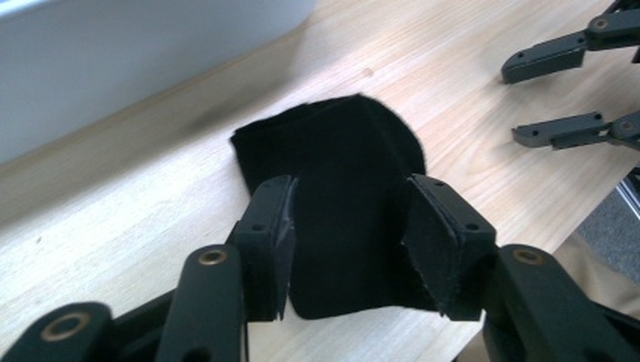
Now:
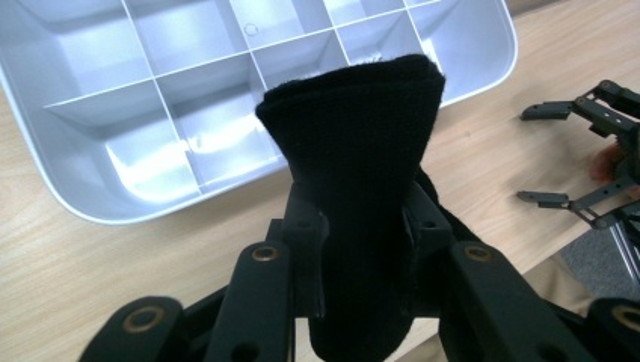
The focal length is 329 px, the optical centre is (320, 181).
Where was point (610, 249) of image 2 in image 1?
[624, 213]
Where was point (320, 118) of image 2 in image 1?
moved
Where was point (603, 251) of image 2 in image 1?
[616, 216]
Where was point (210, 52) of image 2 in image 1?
out of view
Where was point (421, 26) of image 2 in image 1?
out of view
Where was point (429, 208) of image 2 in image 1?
on the gripper
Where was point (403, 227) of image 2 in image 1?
on the gripper
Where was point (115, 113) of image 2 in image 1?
out of view
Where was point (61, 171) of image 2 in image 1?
out of view
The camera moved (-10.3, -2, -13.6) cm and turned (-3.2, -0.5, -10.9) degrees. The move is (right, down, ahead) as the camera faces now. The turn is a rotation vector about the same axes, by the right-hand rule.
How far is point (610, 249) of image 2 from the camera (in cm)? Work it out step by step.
Same point in image 1: (624, 213)
Lens distortion: small
With the camera's turn undone = (624, 213) rotated by (3.2, 0.5, 10.9) degrees = (617, 252)
Disparity in x = 617 - 610 = 7 px, too small to triangulate
Estimated depth: about 118.9 cm
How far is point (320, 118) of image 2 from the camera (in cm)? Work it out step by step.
Same point in image 1: it moved, so can't triangulate
Estimated depth: about 7.2 cm
